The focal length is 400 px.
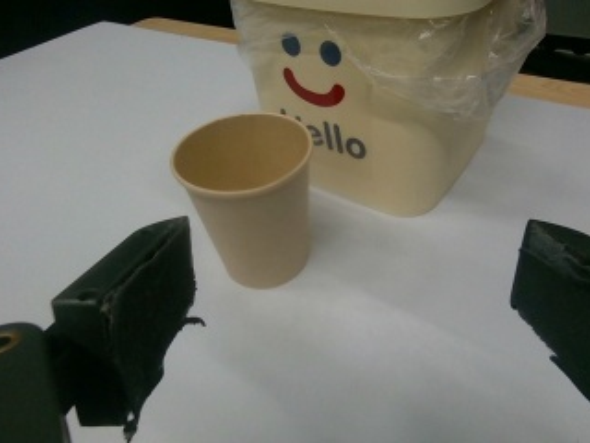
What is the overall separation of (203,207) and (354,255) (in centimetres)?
10.4

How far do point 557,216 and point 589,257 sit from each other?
220 millimetres

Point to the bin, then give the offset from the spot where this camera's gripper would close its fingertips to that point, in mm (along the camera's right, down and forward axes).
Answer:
(384, 102), offset (35, -72, 106)

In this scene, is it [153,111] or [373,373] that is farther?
[153,111]

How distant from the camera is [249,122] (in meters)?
0.233

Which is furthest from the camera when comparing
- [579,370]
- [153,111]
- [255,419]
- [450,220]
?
[153,111]

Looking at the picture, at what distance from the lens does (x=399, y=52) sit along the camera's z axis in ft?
0.625

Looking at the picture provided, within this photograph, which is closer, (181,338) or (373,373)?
(373,373)

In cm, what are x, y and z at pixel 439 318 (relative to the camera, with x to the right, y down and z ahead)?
(7.8, 5.2, 21.2)

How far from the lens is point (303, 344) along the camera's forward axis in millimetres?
211

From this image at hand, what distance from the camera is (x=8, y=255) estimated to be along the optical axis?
0.287 meters

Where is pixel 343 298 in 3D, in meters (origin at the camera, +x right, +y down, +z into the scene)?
(0.028, 0.044, 0.229)

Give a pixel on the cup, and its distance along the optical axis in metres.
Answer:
[247, 209], 0.186 metres

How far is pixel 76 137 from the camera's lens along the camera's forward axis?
1.321ft

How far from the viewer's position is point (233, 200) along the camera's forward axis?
18.1 centimetres

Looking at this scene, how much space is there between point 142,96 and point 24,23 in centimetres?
41.7

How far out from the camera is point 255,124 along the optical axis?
9.19 inches

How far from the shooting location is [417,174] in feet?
0.801

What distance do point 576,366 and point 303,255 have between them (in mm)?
173
